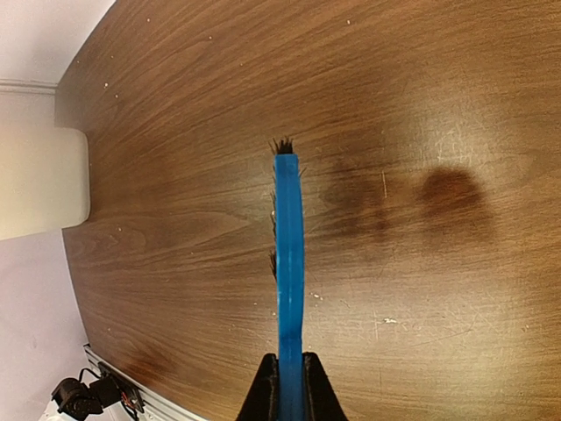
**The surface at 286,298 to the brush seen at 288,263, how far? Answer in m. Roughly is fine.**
0.01 meters

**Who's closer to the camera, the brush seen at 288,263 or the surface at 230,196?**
the brush seen at 288,263

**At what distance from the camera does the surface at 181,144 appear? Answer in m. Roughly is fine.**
0.30 meters

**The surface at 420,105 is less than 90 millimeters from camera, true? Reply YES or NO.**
NO

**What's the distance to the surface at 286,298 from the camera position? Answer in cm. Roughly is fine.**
8 centimeters

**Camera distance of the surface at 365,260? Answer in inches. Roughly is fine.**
8 inches

